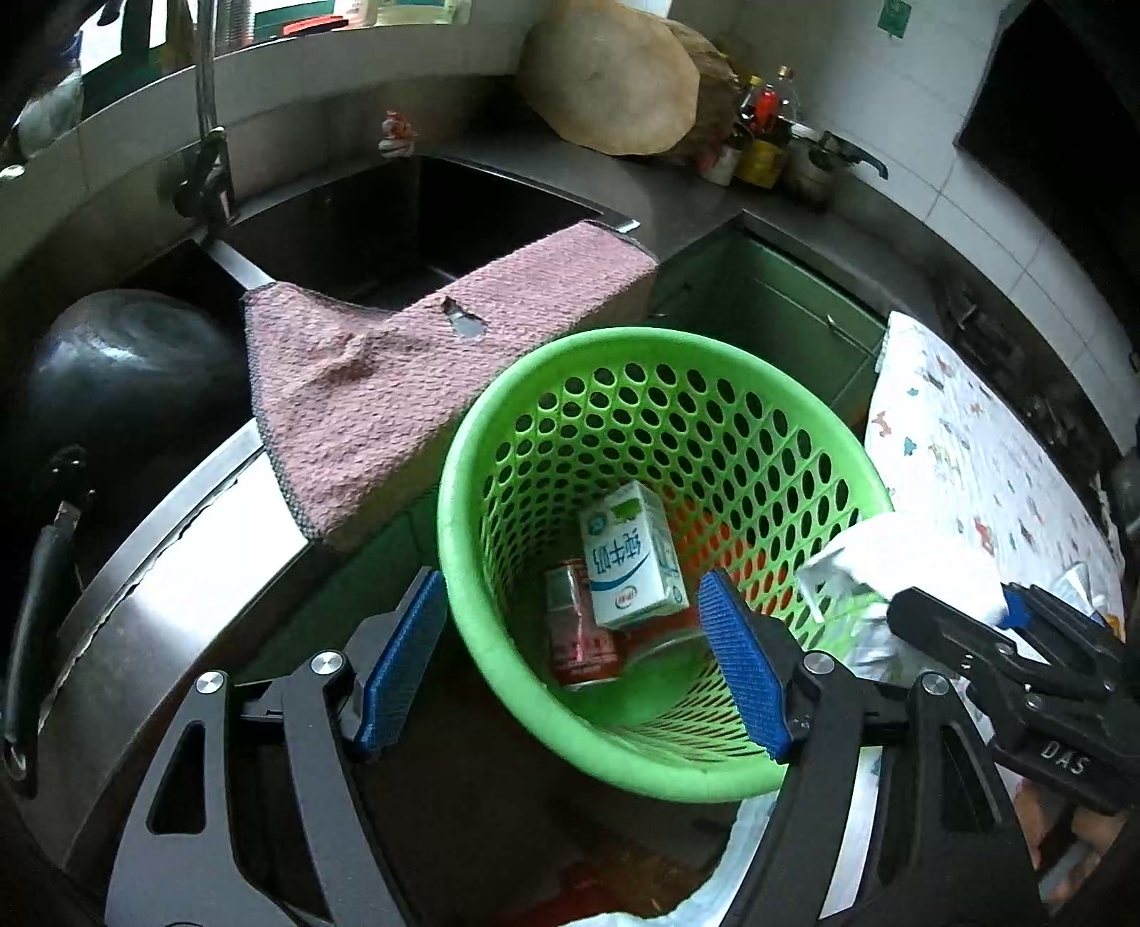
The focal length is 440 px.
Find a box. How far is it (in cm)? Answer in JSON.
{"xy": [631, 555], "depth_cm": 33.8}
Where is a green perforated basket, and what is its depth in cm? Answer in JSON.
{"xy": [754, 468], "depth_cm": 32.3}
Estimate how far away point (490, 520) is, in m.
0.237
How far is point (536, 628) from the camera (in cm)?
34.7
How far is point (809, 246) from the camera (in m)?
0.586
